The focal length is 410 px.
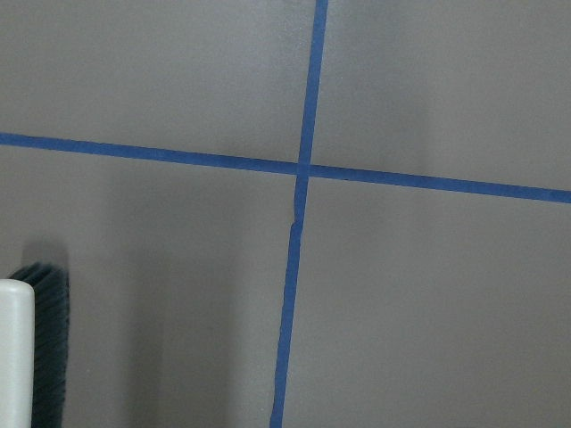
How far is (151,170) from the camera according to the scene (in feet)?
1.117

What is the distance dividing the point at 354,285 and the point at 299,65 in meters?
0.187

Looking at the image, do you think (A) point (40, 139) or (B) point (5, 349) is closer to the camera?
(B) point (5, 349)

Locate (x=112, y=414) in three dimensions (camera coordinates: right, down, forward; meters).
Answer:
(-0.144, 0.168, 0.342)

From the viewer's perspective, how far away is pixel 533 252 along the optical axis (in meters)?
0.339

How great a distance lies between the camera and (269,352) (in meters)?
0.341

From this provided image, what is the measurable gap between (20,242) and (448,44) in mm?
389

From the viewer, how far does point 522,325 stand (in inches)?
13.37

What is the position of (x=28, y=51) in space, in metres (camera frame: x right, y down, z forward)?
(-0.213, -0.134, 0.340)

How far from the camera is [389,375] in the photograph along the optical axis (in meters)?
0.341

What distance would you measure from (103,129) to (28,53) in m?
0.089

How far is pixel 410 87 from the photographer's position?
33.9cm

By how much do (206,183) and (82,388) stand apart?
0.199 meters

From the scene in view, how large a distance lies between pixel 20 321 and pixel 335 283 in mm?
235

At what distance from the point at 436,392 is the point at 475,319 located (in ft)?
0.225

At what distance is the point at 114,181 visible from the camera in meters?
0.341

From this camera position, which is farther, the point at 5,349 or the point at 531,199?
the point at 531,199

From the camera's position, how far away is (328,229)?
0.340 meters

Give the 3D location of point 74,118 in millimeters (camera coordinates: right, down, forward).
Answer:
(-175, -78, 340)

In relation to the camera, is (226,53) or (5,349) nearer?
(5,349)

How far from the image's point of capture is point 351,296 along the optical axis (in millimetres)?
340
